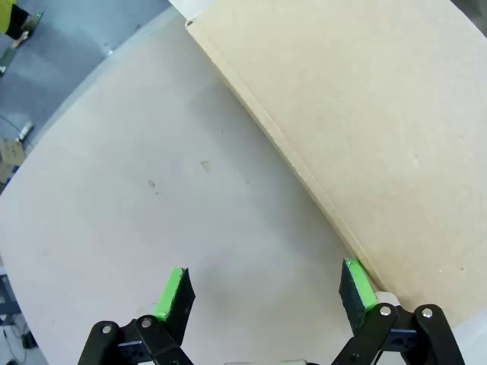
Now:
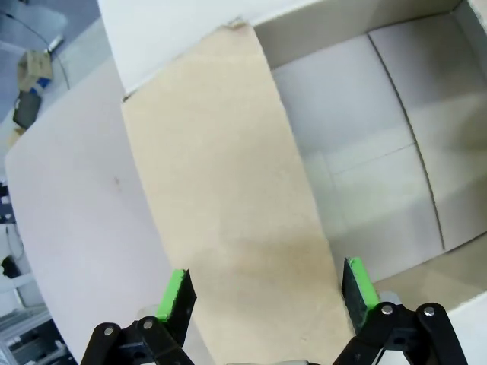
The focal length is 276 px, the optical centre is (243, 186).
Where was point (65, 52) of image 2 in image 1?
[37, 138]
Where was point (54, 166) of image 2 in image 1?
[57, 198]
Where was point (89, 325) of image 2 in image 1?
out of view
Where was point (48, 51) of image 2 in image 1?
[19, 139]
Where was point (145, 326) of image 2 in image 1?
on the gripper
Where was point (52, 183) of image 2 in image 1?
[57, 221]
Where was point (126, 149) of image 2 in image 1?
[160, 142]
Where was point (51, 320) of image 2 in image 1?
out of view
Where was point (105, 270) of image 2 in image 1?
hidden
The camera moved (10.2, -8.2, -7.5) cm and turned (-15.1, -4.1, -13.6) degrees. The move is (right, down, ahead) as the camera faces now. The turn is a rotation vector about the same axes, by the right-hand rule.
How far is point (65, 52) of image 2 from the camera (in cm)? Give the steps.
Match in image 1: (37, 138)
Lens distortion: too large to triangulate
Depth ≈ 145.4 cm
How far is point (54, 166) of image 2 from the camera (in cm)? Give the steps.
Match in image 1: (57, 198)
Lens distortion: too large to triangulate
Depth ≈ 36.6 cm
